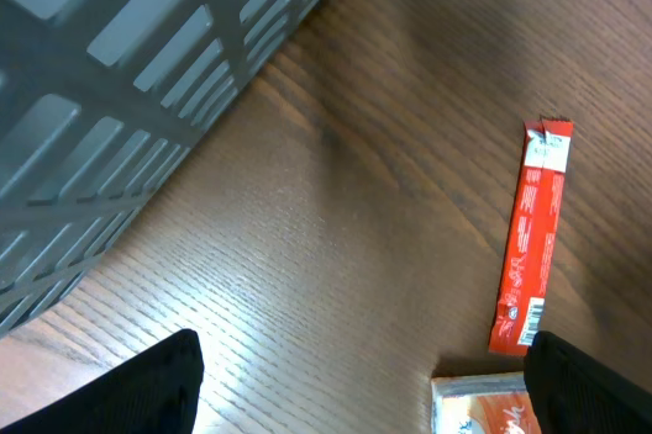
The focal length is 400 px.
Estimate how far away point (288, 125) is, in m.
0.25
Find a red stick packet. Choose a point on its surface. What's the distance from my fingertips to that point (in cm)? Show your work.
Where the fingertips would meet: pixel (357, 353), depth: about 9.5 cm
Red stick packet: pixel (548, 132), depth: about 26.3 cm
Forward = object depth - fingertip depth = 26.3 - 9.5 = 16.8 cm
Right of the fingertips: about 12.4 cm
Down from the fingertips: about -8.6 cm
Total distance = sqrt(forward^2 + right^2 + down^2) = sqrt(16.8^2 + 12.4^2 + (-8.6)^2) = 22.6 cm
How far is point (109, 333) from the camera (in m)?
0.23
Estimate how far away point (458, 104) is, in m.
0.26
